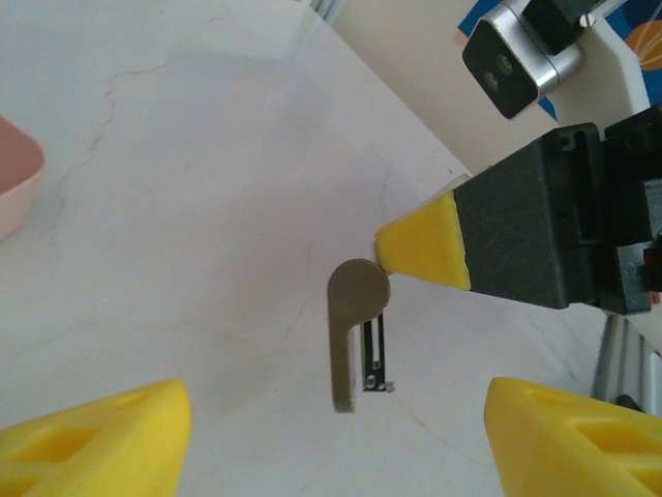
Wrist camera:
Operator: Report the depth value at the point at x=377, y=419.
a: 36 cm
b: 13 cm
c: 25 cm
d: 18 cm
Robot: c
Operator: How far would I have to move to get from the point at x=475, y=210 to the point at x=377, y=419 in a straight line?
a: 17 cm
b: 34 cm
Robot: a
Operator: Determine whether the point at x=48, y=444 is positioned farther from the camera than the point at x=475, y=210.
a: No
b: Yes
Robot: a
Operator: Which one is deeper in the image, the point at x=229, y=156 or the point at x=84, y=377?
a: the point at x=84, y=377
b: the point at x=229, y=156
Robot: b
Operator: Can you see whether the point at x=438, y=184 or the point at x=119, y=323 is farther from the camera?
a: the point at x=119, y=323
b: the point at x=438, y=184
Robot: b
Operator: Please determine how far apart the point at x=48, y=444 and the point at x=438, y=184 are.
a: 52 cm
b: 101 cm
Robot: a
